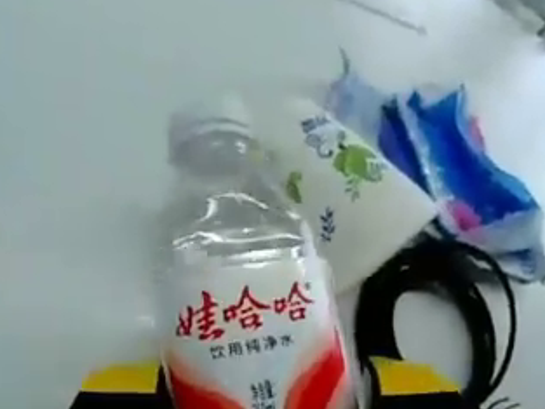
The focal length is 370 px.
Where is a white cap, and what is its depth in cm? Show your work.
Pixel: (223, 113)
Edge pixels: (169, 127), (248, 112)
Apparent size = √((248 - 169)² + (127 - 112)²) = 80 px
Physical size ≈ 2.8 cm
Depth = focal length · physical size / apparent size = 370 · 2.8 / 80 = 12.9 cm
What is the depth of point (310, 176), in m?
0.15
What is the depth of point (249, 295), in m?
0.09
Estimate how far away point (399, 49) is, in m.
0.36
